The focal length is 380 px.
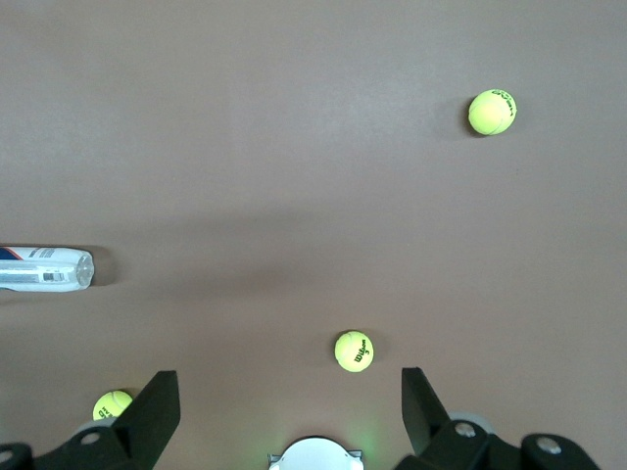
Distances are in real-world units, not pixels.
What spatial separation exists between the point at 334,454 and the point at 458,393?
268 millimetres

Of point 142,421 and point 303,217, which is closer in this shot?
point 142,421

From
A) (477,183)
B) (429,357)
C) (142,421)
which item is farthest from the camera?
(429,357)

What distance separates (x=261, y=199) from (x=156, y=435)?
533 millimetres

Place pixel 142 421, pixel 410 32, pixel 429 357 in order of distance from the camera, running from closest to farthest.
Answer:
1. pixel 142 421
2. pixel 410 32
3. pixel 429 357

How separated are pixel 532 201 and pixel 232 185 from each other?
0.508 m

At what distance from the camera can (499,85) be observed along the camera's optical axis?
598mm

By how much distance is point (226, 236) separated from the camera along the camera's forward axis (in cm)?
66.0

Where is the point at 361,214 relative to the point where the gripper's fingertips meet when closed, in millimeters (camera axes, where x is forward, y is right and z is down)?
(485, 89, -97)

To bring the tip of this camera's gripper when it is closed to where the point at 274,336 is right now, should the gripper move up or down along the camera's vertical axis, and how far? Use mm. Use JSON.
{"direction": "down", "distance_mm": 125}

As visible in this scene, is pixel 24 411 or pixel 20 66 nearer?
pixel 20 66

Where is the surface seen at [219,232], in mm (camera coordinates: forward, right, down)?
(659, -167, -7)

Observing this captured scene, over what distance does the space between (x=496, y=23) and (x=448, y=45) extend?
78mm

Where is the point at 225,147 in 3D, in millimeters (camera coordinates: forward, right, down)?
(626, -149, -147)

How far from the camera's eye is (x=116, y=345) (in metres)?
0.711

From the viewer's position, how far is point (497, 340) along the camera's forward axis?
69.7cm

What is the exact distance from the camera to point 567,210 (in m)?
0.641

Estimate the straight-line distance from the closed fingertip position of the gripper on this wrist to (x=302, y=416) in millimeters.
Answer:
648

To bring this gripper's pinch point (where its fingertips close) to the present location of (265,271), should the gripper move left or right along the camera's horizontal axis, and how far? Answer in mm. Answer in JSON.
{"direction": "left", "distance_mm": 80}

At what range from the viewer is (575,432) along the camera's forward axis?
738 millimetres

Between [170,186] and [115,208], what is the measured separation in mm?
108

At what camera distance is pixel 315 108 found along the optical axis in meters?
0.610

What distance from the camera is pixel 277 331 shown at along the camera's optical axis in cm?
70.0

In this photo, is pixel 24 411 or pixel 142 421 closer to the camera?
pixel 142 421

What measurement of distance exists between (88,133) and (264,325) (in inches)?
17.47

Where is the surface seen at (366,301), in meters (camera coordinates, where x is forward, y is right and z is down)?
(0.684, 0.092, 0.116)

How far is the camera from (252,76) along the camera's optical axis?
600 mm
